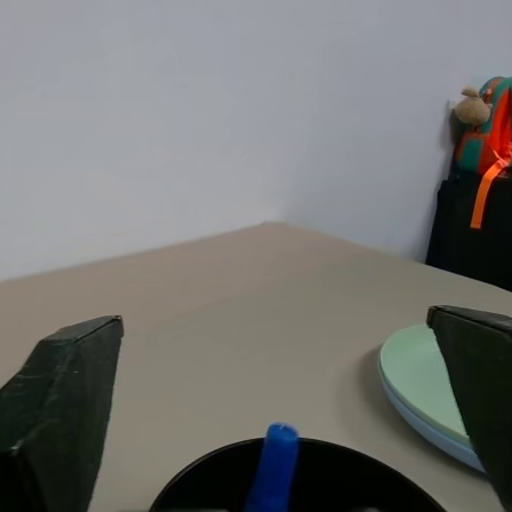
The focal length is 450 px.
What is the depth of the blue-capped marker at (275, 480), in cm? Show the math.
Real span ~ 1.6 cm
Endpoints: (254, 476), (291, 483)
Apparent span = sqrt((291 - 254)**2 + (483 - 476)**2) = 38 px
Depth = focal length * real span / apparent span = 450 * 1.6 / 38 = 18.9 cm
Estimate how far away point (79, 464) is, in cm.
7.2
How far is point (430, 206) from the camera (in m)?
1.145
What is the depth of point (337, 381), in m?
0.372
